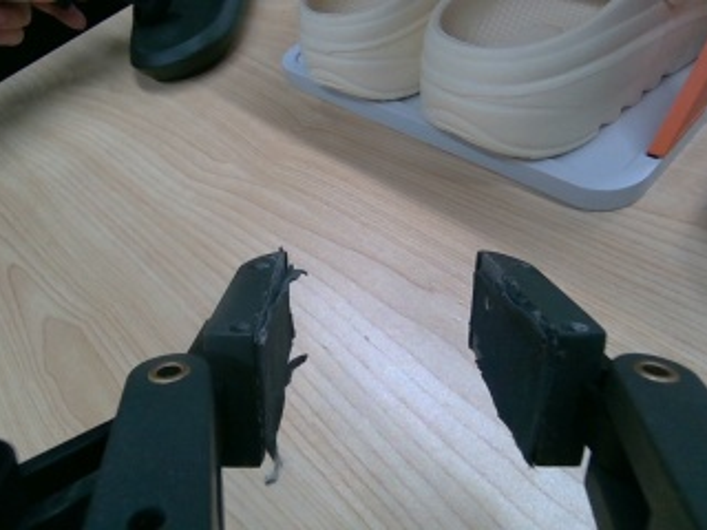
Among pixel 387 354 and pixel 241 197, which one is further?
pixel 241 197

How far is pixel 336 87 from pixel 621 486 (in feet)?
0.808

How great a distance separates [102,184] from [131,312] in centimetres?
11.5

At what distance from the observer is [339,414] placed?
18.0 centimetres

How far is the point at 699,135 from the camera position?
225 millimetres

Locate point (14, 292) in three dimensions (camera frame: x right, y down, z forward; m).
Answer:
(-0.187, 0.015, 0.260)

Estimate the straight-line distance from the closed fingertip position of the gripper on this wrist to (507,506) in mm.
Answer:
89

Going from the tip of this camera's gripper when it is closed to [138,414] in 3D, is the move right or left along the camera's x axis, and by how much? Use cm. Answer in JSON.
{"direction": "left", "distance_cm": 3.4}

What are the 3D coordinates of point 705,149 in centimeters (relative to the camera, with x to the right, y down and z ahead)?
(16.0, -5.3, 21.9)

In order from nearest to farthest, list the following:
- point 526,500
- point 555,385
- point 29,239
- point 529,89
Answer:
point 555,385
point 526,500
point 529,89
point 29,239

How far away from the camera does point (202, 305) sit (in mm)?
225

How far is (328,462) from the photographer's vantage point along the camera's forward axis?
0.170 metres

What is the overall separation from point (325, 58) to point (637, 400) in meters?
0.238

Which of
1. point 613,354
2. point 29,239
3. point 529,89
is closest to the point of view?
point 613,354

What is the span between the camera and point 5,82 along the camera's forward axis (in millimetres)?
438

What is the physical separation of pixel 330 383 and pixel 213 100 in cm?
23.7

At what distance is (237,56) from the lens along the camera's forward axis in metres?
0.369

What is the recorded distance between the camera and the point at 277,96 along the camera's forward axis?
322mm

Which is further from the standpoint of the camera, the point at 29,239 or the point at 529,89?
the point at 29,239

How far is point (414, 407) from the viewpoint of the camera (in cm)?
17.5

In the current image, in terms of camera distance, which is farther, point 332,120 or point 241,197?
point 332,120

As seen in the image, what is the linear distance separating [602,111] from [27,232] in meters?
0.322

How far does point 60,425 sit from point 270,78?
25.2 centimetres

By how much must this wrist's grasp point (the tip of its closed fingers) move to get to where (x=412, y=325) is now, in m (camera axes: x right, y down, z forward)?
(0.017, 0.018, 0.083)

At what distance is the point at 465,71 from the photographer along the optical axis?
198 mm

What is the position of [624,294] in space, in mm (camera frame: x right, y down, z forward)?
(103, 11, 185)

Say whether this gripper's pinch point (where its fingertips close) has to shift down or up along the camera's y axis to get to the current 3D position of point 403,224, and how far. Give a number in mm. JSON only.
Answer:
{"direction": "up", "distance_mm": 26}
